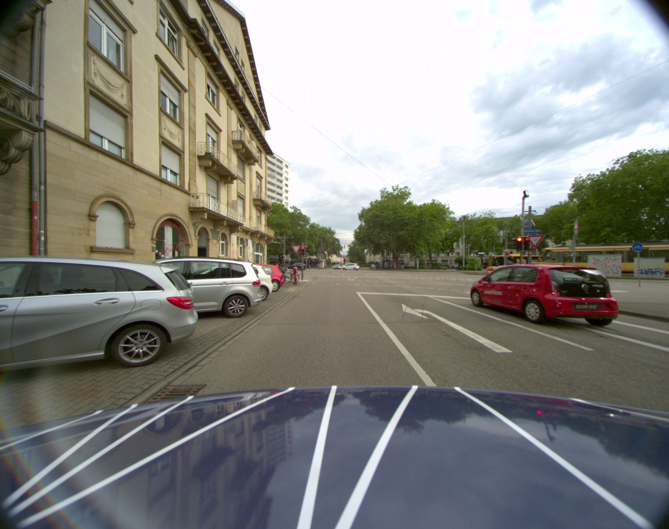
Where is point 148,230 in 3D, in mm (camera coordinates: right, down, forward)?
(-8738, -1584, 11243)

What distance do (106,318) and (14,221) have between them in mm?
6913

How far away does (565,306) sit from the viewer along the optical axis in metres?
5.22

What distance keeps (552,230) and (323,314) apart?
3169 inches

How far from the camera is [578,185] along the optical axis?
170 ft

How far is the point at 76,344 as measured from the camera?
3.06 meters

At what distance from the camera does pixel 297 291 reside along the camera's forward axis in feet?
46.1

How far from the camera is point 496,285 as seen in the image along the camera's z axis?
281 inches

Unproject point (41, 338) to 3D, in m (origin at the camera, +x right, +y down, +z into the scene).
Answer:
(-3.56, 0.90, 2.90)

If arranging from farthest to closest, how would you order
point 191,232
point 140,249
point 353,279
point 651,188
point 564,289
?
point 651,188 → point 353,279 → point 191,232 → point 140,249 → point 564,289

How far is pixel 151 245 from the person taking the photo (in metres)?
11.4

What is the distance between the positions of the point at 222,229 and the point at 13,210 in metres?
12.0

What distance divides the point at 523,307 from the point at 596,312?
125 centimetres

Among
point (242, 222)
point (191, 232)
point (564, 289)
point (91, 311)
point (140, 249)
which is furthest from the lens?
point (242, 222)

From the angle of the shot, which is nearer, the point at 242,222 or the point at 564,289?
the point at 564,289

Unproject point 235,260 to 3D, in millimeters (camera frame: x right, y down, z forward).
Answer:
(-8572, -341, 20708)

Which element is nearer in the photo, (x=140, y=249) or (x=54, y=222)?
(x=54, y=222)

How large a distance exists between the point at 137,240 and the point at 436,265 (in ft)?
231

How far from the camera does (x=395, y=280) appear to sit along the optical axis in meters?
21.6

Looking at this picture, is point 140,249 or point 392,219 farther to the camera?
point 392,219

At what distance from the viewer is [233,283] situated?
6547 millimetres

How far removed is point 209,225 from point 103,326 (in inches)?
584

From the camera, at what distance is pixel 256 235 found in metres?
24.6
